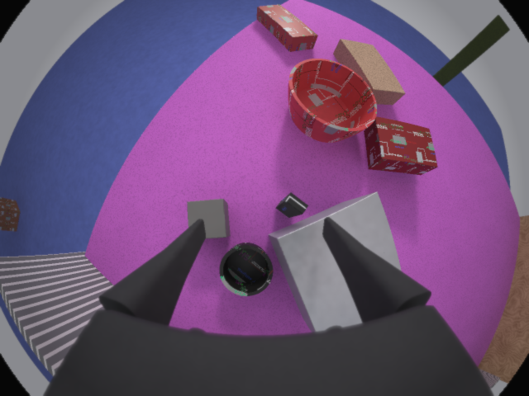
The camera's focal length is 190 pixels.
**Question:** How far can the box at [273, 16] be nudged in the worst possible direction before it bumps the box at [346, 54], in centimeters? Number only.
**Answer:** 4.0

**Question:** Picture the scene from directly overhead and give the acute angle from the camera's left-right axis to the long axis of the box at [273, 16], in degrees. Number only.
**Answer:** 64

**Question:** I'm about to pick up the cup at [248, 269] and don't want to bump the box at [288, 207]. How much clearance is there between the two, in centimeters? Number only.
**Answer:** 4.7

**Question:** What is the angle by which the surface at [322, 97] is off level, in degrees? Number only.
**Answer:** 0

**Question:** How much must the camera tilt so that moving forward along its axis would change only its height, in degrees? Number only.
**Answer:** 10

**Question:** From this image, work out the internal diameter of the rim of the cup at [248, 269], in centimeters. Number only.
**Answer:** 4.5

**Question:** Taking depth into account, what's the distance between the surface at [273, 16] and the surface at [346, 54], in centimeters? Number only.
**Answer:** 15.9

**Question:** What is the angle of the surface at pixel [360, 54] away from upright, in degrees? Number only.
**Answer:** 90

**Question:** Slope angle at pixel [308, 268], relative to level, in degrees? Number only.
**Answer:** 0

